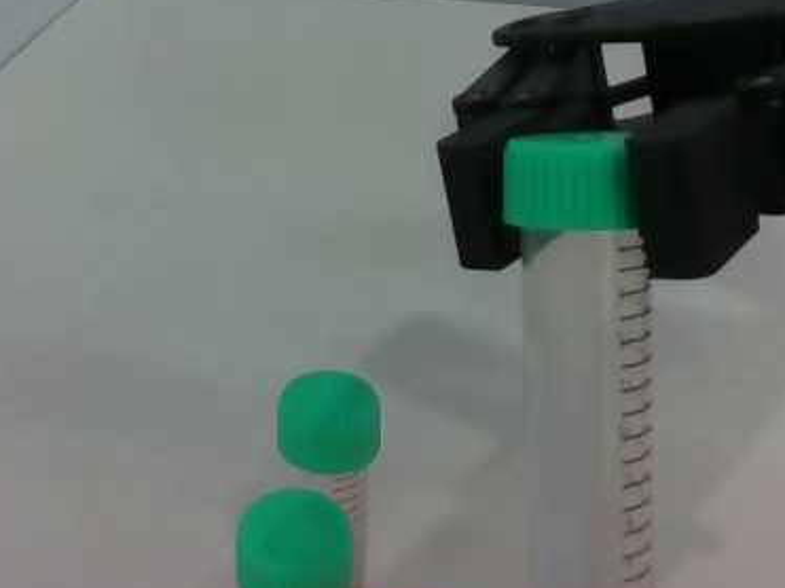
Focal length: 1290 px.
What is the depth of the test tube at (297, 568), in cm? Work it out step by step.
Real span ~ 1.9 cm
Edge pixels: (238, 568), (350, 568)
Apparent span = 350 - 238 = 112 px
Distance = focal length * real span / apparent span = 1290 * 1.9 / 112 = 21.9 cm
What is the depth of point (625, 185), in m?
0.187
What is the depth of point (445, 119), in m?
0.636
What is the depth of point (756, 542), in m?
0.389
